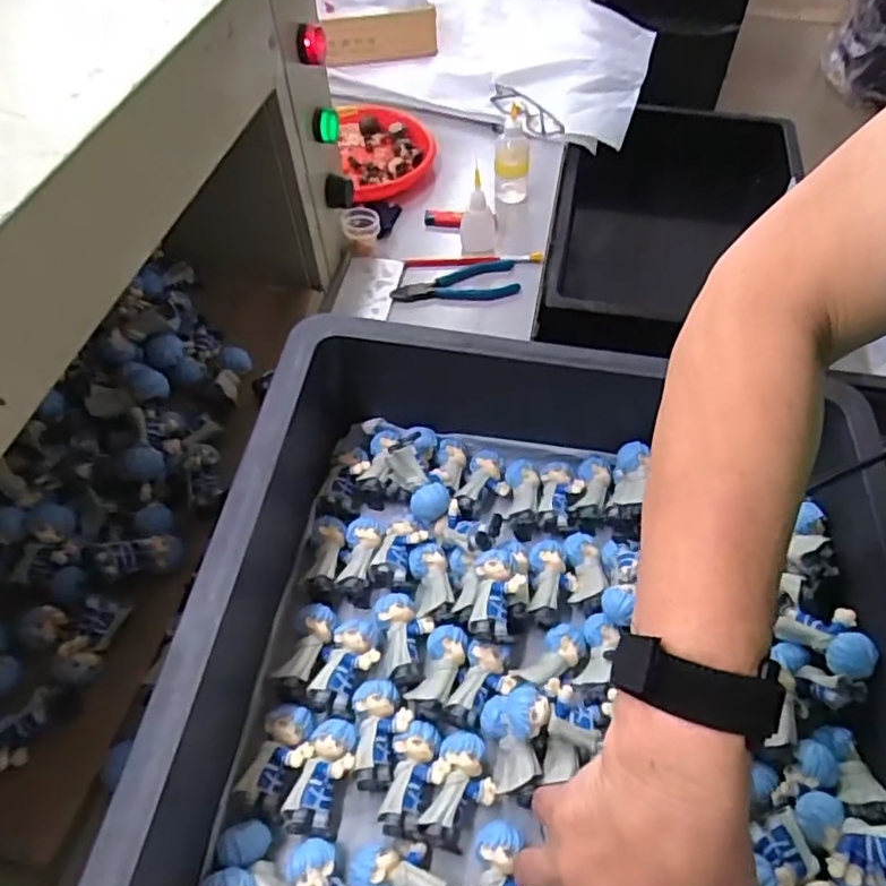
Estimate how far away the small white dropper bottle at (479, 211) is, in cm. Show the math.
Edges: (478, 166), (477, 257)
Physical size parallel to the image plane ≈ 9.6 cm
Size in the image = √((478 − 477)² + (257 − 166)²) = 91 px
Focal length ≈ 660 px
Distance = focal length × physical size / size in the image = 660 × 9.6 / 91 = 69.6 cm
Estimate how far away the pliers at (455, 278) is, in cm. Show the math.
Edges: (393, 300), (517, 283)
Physical size parallel to the image plane ≈ 13.0 cm
Size in the image = √((517 − 393)² + (300 − 283)²) = 125 px
Distance = focal length × physical size / size in the image = 660 × 13.0 / 125 = 68.6 cm
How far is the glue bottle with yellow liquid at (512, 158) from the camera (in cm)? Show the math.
Edges: (513, 99), (513, 205)
Physical size parallel to the image plane ≈ 12.0 cm
Size in the image = 205 − 99 = 106 px
Distance = focal length × physical size / size in the image = 660 × 12.0 / 106 = 74.7 cm
